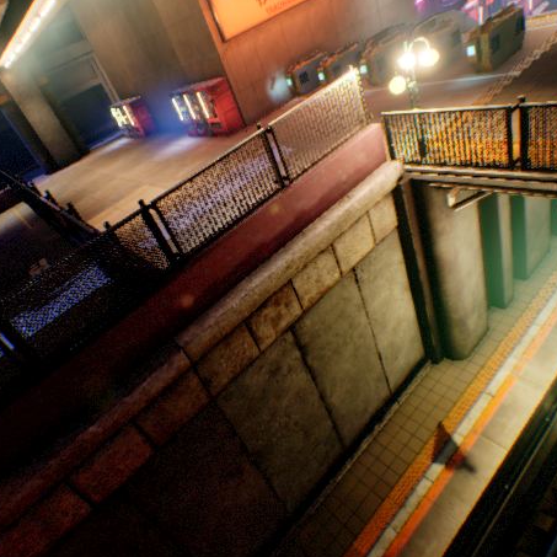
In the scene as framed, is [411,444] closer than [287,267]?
No

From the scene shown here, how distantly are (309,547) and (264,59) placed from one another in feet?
51.8

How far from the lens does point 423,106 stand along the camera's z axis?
1073 centimetres

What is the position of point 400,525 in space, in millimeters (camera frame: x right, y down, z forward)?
(2563, 5308, 9333)

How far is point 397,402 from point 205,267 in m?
7.56

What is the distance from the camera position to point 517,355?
11.5m

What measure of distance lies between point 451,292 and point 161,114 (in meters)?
16.9

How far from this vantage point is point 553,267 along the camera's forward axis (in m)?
13.4

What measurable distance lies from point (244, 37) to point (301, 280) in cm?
1129

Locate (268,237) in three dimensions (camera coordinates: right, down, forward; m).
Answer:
(-0.21, -0.77, 7.21)

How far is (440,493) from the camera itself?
959cm

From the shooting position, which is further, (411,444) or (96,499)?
(411,444)

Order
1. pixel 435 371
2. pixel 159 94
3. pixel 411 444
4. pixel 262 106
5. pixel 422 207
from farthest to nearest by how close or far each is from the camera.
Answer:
pixel 159 94 → pixel 262 106 → pixel 435 371 → pixel 411 444 → pixel 422 207

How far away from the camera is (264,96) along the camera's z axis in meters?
15.5

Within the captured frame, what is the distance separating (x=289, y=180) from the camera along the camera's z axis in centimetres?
721

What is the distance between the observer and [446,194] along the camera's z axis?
26.7ft

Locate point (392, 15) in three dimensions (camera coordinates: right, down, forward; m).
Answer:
(5.51, -12.91, 18.96)

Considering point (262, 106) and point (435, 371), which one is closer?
point (435, 371)

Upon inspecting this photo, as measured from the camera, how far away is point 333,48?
17145mm

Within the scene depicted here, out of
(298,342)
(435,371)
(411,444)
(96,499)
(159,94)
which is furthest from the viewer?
(159,94)

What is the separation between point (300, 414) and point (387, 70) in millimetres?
11447

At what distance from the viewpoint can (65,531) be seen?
594cm

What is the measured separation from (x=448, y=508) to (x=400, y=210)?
6515 mm
